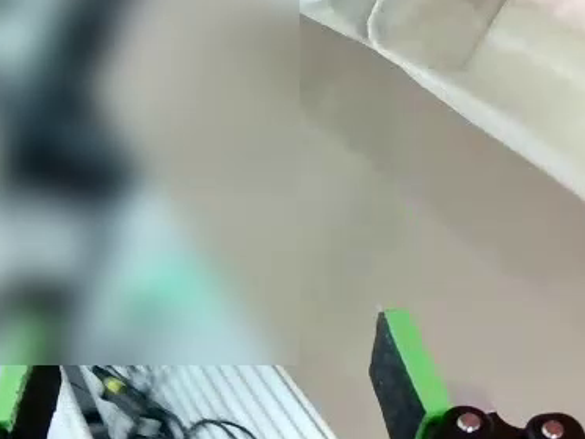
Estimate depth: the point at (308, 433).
around 0.726 meters
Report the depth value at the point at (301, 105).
around 0.613 meters
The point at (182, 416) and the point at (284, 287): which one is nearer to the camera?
the point at (284, 287)
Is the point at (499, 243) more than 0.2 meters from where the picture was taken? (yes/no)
yes
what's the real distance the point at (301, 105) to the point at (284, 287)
around 0.197 meters
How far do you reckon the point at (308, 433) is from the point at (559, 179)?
around 0.483 meters
